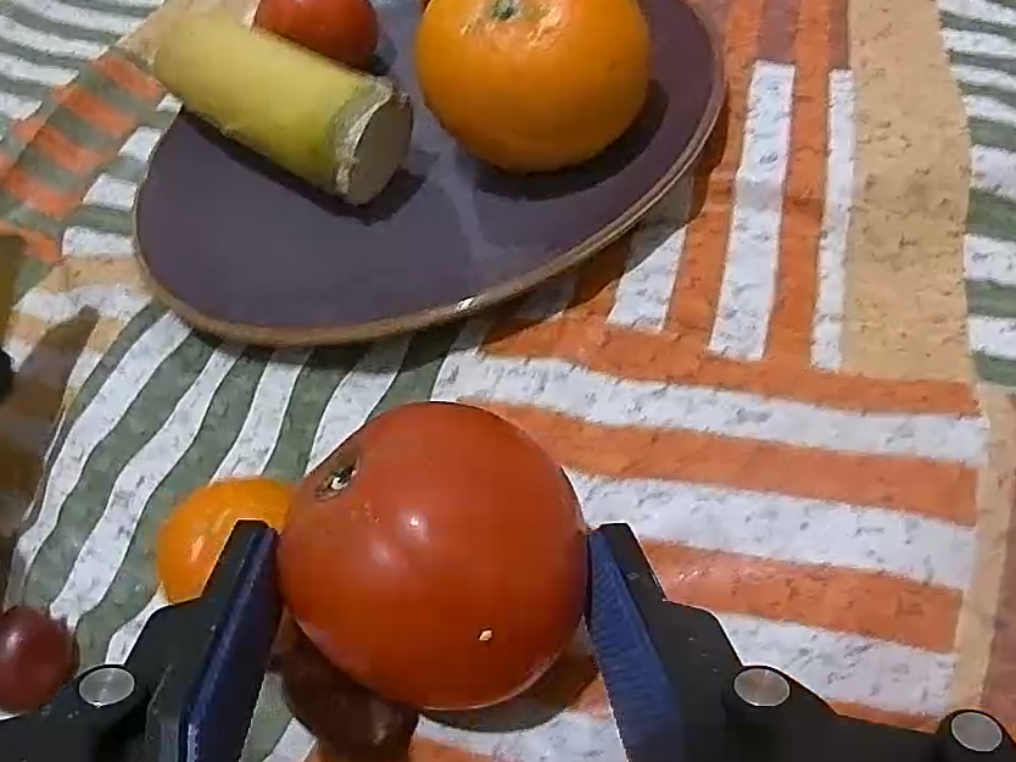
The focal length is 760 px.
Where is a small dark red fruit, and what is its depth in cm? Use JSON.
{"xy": [29, 657], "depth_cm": 14.4}
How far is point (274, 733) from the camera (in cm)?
13.1
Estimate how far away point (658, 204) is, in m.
0.17
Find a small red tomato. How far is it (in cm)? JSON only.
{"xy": [318, 14], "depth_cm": 24.0}
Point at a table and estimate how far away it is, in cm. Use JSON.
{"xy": [876, 237], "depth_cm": 16.3}
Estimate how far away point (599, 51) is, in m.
0.17
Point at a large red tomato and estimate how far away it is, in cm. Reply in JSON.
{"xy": [431, 554], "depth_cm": 9.8}
